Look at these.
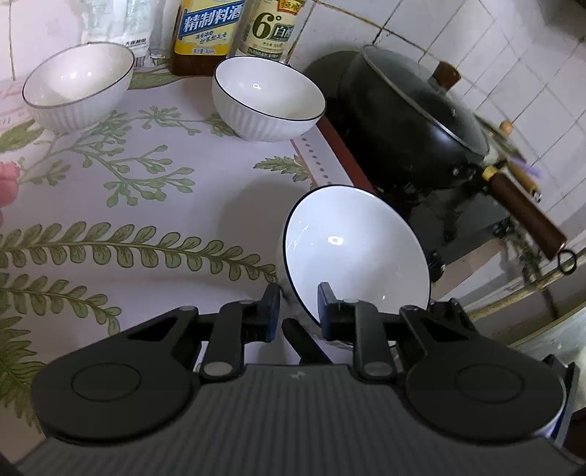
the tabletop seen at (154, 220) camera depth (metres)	0.19
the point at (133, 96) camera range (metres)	0.24
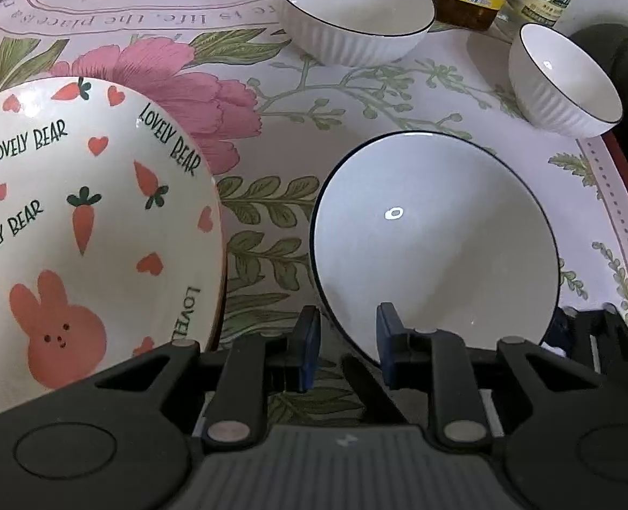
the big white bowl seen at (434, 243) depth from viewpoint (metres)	0.20
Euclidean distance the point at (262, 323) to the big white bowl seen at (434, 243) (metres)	0.09
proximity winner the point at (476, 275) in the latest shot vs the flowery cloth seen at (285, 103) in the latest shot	point at (476, 275) in the latest shot
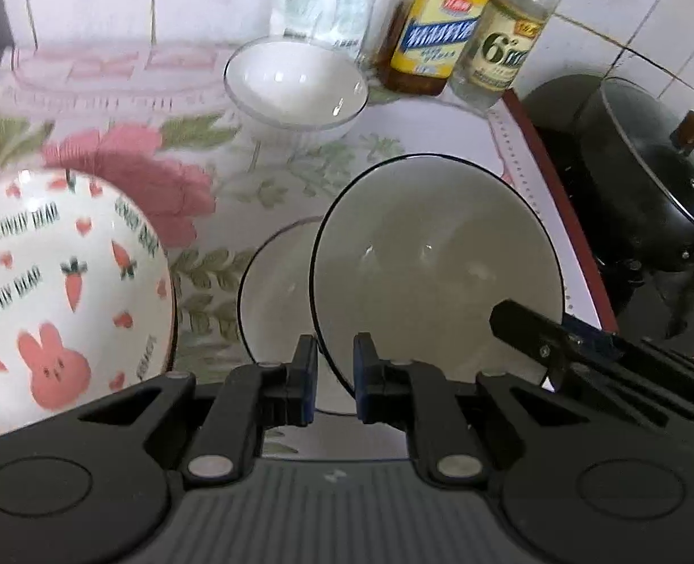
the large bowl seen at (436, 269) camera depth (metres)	0.21
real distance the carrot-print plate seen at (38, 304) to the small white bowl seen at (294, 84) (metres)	0.28
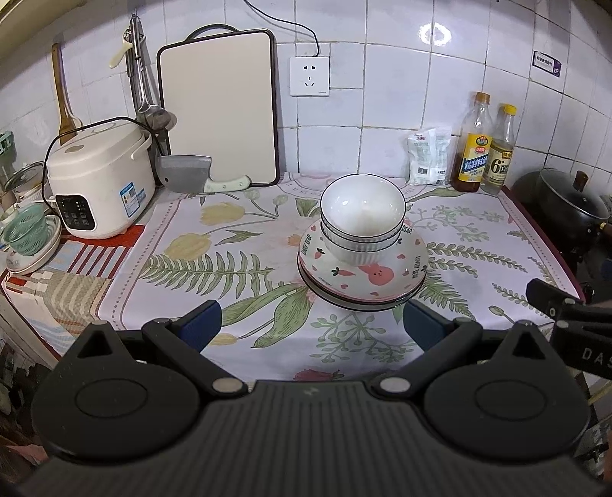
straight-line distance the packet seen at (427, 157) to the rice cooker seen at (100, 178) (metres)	0.72
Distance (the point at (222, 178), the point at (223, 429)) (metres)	0.68
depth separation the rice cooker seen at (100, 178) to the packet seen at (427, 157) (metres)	0.19
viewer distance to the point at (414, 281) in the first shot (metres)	0.18
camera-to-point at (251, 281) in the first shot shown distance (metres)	0.20
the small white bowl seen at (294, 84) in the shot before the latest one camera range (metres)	0.35
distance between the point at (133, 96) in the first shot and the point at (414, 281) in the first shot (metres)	0.33
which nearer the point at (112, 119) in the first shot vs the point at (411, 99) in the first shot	point at (112, 119) in the first shot
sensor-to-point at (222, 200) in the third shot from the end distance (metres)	0.22
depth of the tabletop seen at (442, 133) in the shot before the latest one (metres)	0.42
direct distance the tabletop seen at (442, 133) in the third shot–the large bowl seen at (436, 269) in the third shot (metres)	0.26
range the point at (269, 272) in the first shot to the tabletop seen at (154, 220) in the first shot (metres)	0.10
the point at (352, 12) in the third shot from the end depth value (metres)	0.28
